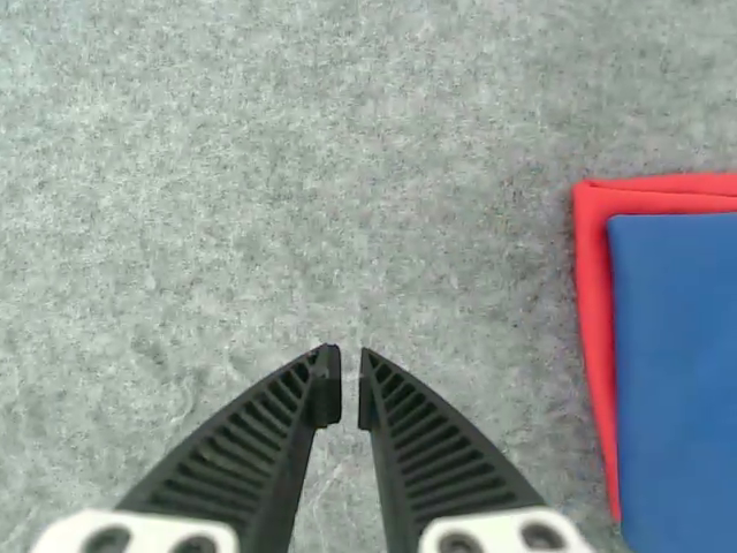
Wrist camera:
- farther-by the point at x=281, y=22 vs the blue shirt @ x=675, y=346 (mm): 53
- the point at x=145, y=430 depth value (mm): 233
- direct distance the blue shirt @ x=675, y=346–the point at x=656, y=429 (mm): 33
- nearer to lens (the point at x=656, y=429 / the point at x=66, y=31): point at x=656, y=429
- the point at x=708, y=524 depth estimate (mm): 190
- the point at x=137, y=360 distance from viewpoint (mm): 237
